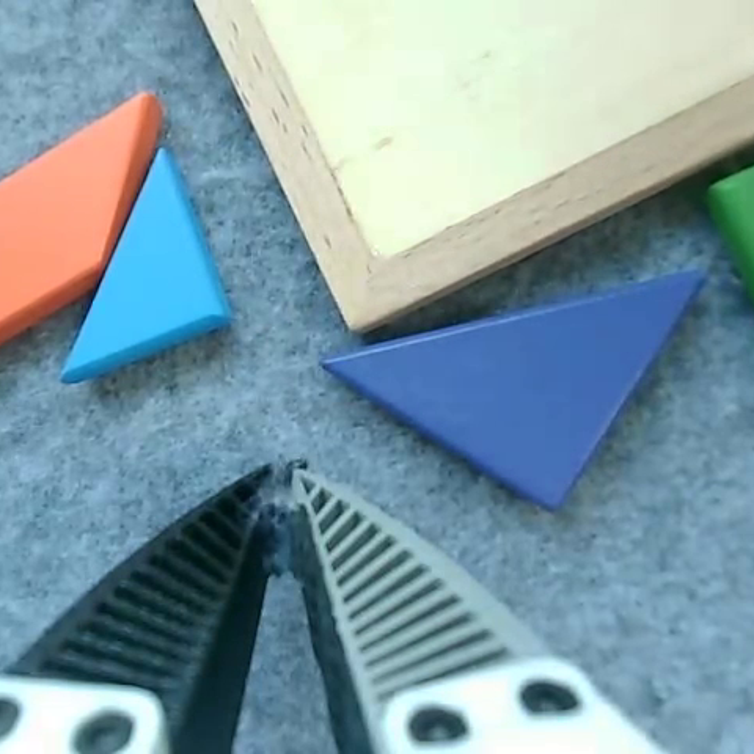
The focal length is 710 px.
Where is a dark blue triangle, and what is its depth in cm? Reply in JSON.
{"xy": [533, 377], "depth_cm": 11.9}
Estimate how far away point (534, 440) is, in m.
0.118
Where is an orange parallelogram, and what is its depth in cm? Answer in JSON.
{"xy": [29, 244], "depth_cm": 13.6}
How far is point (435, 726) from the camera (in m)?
0.071
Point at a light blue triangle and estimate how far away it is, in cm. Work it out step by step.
Location: (145, 275)
Edges: (109, 263), (230, 316)
Span in the image = √((230 - 109)² + (316 - 263)²) = 132 px
True span ≈ 2.5 cm
Distance = focal length · true span / span in the image = 710 · 2.5 / 132 = 13.4 cm
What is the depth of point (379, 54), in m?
0.133
